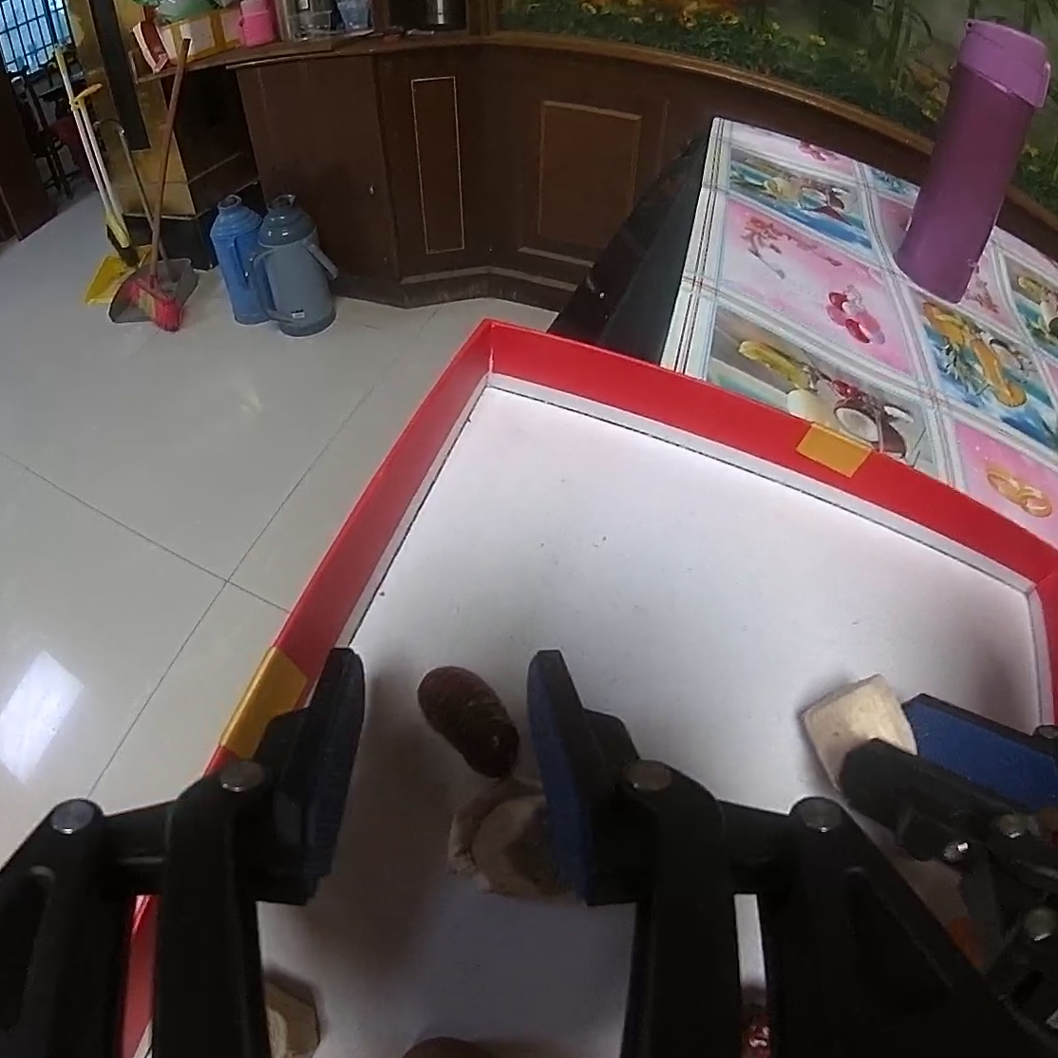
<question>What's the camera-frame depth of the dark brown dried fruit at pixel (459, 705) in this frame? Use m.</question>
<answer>Approx. 0.136 metres.</answer>
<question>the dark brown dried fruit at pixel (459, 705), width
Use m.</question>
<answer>Approx. 0.016 metres.</answer>
